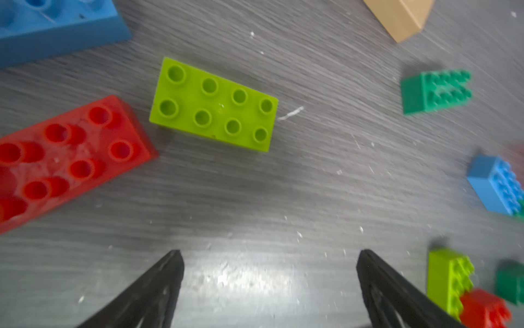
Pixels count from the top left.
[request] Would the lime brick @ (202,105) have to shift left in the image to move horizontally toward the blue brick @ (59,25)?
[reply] yes
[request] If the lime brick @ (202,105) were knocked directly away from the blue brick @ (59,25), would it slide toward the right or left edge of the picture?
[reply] right
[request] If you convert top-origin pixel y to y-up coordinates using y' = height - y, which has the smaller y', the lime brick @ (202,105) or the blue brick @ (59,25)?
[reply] the lime brick
